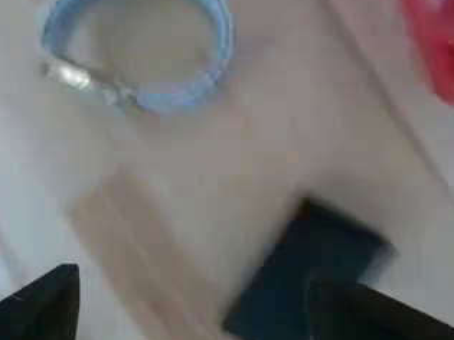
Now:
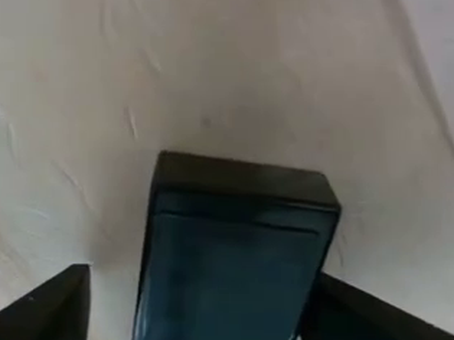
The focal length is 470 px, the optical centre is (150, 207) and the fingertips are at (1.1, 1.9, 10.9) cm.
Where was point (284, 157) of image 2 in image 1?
[366, 214]
